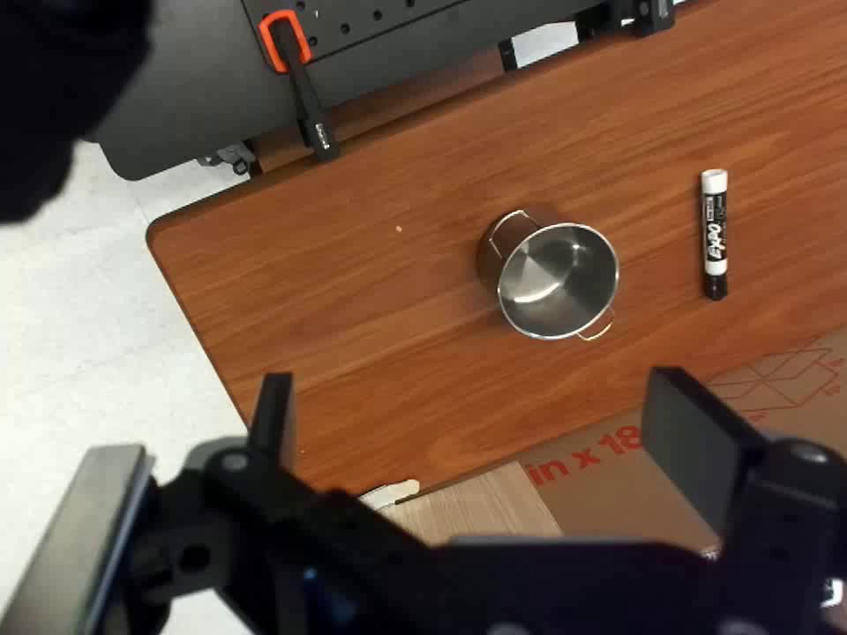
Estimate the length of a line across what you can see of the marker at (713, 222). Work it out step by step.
True span: about 12.6 cm
Edge pixels: (713, 169), (713, 300)
Apparent span = 300 - 169 = 131 px
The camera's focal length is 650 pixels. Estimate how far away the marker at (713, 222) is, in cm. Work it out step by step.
Distance = focal length * true span / apparent span = 650 * 12.6 / 131 = 62.5 cm
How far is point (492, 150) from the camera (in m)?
0.526
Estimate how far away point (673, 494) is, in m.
0.576
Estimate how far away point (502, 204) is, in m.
0.543
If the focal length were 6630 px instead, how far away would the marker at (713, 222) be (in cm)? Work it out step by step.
Distance = focal length * true span / apparent span = 6630 * 12.6 / 131 = 637.7 cm
